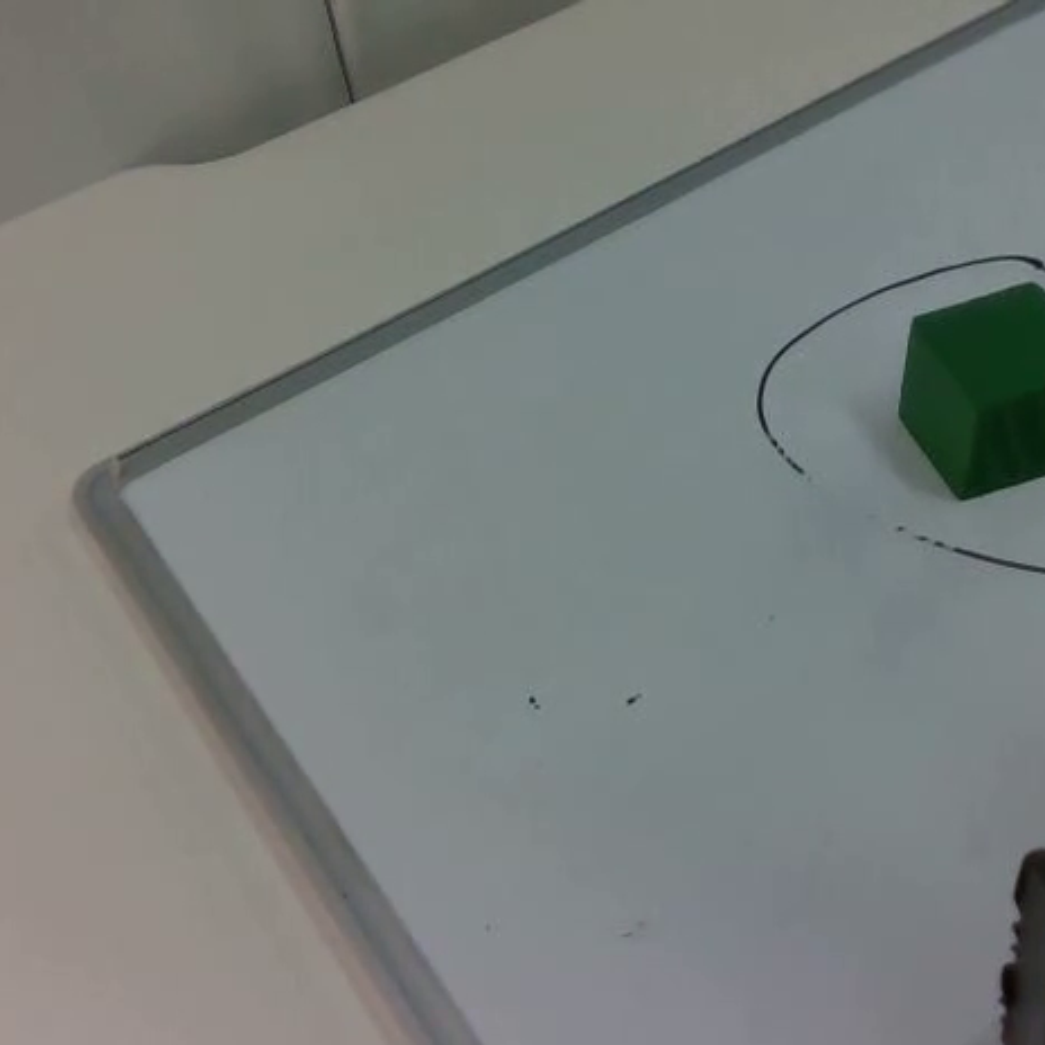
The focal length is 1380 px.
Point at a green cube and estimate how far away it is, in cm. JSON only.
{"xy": [1005, 395], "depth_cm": 46.3}
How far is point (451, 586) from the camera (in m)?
0.500
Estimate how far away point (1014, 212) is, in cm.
60.4
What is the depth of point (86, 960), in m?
0.419
